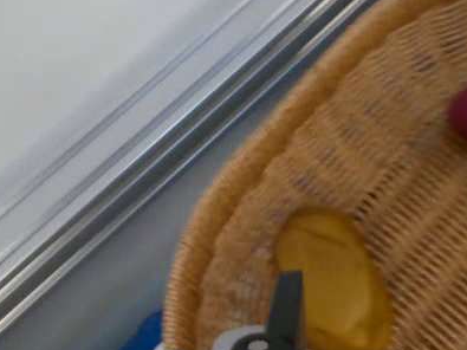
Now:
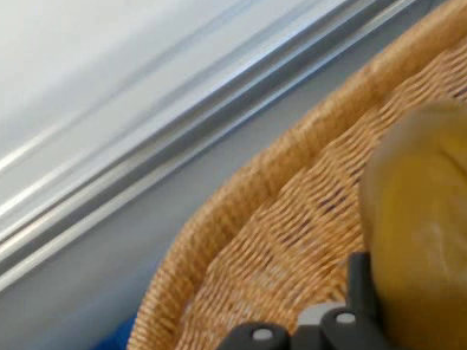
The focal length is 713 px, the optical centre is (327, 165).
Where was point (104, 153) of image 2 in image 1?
[98, 186]
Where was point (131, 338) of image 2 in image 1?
[167, 300]
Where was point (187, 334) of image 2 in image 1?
[208, 298]
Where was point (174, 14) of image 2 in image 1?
[141, 62]
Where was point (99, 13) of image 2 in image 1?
[77, 69]
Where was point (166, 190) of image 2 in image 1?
[150, 219]
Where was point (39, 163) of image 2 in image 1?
[41, 204]
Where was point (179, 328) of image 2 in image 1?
[200, 292]
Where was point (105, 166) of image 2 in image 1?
[101, 196]
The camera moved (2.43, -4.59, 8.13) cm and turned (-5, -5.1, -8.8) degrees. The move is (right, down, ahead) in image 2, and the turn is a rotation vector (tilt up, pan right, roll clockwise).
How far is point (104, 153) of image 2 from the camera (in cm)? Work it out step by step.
Match in image 1: (98, 186)
Lens distortion: small
With the camera's turn undone = (98, 186) rotated by (5, 5.1, 8.8) degrees = (170, 94)
Parallax in x = 170 − 104 = 66 px
Pixels from centre = 170 − 327 = -157 px
Depth = (focal length × move right − pixels from centre × move ahead) / parallax = (713 × 2.43 − (-157) × 8.13) / 66 = (1732.59 − (-1276.41)) / 66 = 3009 / 66 = 45.6 cm
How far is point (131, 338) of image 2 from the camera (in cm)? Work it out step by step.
Match in image 1: (167, 300)
Lens distortion: small
With the camera's turn undone = (167, 300) rotated by (5, 5.1, 8.8) degrees = (220, 215)
Parallax in y = 215 − 338 = -123 px
Pixels from centre = 215 − 165 = 50 px
Depth = (focal length × move down − pixels from centre × move ahead) / parallax = (713 × (-4.59) − 50 × 8.13) / (-123) = (-3272.67 − 406.5) / (-123) = -3679.17 / (-123) = 29.9 cm
